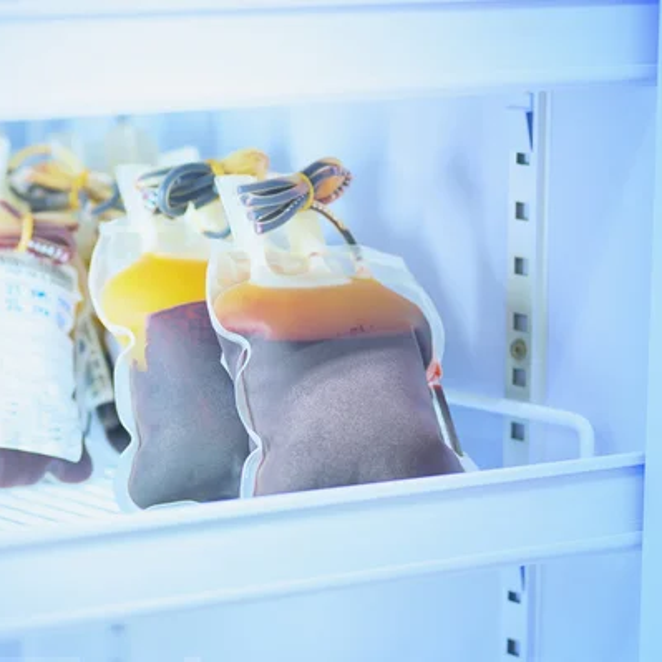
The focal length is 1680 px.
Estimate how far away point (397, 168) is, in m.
1.046
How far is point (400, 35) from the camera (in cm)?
74.2
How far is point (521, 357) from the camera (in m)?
0.970
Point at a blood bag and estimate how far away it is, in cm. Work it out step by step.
Pixel: (168, 347)
Edge pixels: (145, 168), (184, 500)
Size in the image = √((184 - 145)² + (500 - 168)²) = 334 px
Actual size ≈ 18.5 cm
Distance = focal length × actual size / size in the image = 1680 × 18.5 / 334 = 93.1 cm
